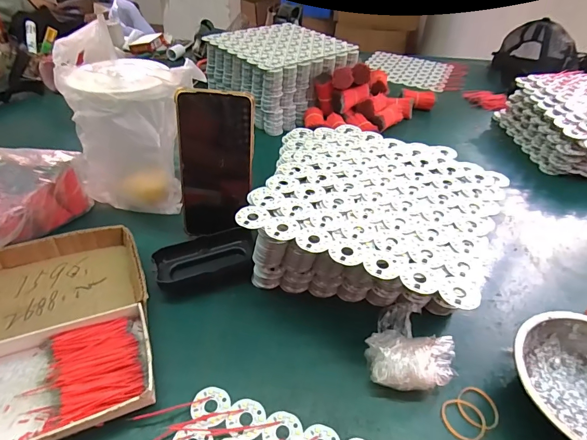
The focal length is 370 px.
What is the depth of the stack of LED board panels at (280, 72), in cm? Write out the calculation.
Opposite edges: (206, 61), (358, 61)
True span ~ 30.1 cm
Span in pixels = 358 - 206 = 152 px
Depth = focal length * true span / span in pixels = 370 * 30.1 / 152 = 73.3 cm
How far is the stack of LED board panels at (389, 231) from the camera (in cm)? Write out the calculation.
Opposite edges: (236, 213), (488, 251)
True span ~ 28.6 cm
Span in pixels = sqrt((488 - 236)**2 + (251 - 213)**2) = 255 px
Depth = focal length * true span / span in pixels = 370 * 28.6 / 255 = 41.5 cm
